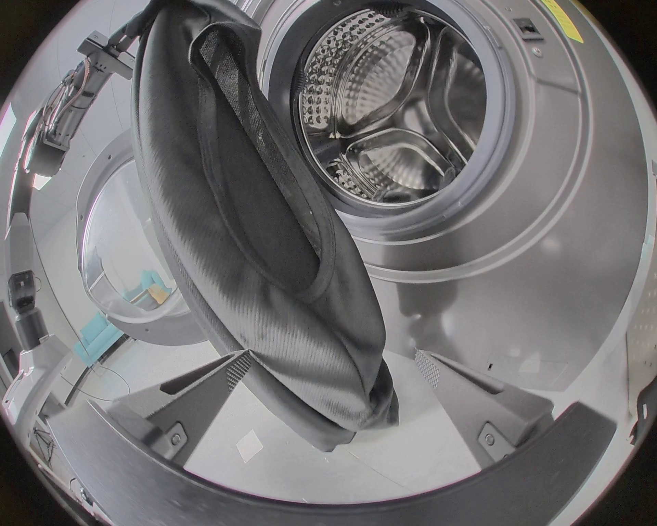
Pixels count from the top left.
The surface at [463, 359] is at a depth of 8.9 in.
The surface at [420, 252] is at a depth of 7.9 in.
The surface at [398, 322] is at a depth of 11.6 in.
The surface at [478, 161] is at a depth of 4.3 in.
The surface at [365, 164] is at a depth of 19.2 in.
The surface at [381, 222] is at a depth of 8.6 in.
